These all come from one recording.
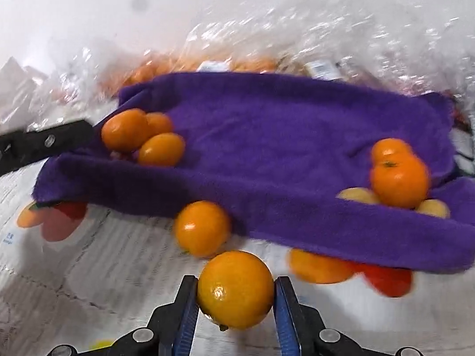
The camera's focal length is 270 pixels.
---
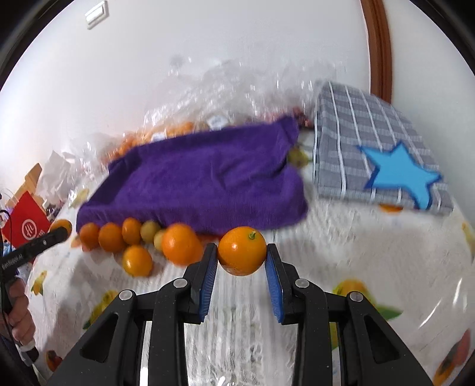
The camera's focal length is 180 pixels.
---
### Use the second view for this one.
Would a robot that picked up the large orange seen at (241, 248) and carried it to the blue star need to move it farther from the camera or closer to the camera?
Farther

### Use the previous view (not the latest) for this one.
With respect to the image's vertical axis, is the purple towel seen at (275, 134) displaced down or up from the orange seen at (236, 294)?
Up

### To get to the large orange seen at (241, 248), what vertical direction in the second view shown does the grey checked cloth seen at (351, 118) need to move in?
Down

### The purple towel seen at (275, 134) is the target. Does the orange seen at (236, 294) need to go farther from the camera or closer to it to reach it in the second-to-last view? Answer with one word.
Farther

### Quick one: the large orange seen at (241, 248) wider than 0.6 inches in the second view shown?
Yes

